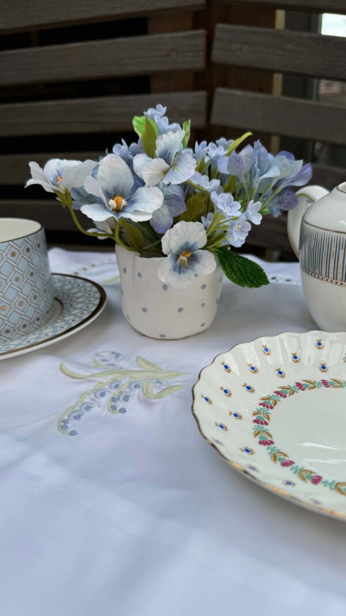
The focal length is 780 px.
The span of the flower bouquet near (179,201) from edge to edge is 19.8 centimetres.
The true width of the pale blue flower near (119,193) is 5.5 centimetres.
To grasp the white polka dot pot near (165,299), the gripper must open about 8.1 centimetres.
